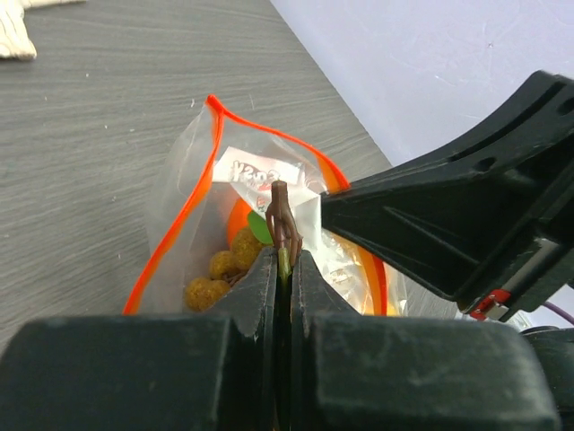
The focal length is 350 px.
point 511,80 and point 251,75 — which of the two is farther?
point 511,80

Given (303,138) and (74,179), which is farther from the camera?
(303,138)

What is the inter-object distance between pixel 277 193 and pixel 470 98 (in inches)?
22.25

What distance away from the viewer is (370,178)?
173 mm

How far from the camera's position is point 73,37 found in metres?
0.325

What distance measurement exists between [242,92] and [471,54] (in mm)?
369

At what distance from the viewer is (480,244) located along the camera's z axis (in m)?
0.156

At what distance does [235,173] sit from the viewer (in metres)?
0.155

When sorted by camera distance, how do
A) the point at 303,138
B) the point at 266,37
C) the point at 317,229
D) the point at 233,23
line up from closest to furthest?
the point at 317,229 → the point at 303,138 → the point at 233,23 → the point at 266,37

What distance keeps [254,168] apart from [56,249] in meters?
0.159

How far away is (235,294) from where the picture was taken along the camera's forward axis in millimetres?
94

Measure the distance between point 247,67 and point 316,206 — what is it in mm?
382

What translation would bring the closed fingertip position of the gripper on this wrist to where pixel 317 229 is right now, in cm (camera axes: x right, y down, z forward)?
(1.6, -1.1, 1.3)

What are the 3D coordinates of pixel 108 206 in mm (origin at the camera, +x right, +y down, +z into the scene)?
(-135, -7, 264)

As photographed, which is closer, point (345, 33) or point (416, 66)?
point (416, 66)

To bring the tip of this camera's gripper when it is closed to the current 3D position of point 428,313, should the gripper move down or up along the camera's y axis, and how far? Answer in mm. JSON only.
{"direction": "down", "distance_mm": 108}

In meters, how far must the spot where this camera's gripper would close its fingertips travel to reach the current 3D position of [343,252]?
0.042

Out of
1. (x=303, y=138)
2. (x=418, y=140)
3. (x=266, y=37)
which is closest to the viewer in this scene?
(x=303, y=138)

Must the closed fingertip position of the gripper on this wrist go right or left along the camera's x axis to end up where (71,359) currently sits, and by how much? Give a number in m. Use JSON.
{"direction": "left", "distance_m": 0.018}

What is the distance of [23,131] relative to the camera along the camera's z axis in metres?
0.253

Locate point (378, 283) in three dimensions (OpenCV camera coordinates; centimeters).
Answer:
(4.7, 3.4, 18.1)

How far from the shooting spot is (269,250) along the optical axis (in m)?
0.144

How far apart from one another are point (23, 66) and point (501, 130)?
0.340 m

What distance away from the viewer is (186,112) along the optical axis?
0.366m

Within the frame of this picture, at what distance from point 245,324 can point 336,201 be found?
10.3 cm

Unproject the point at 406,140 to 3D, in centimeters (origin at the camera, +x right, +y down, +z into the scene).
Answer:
(21.7, -13.8, 63.7)

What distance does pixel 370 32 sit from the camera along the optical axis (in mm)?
615
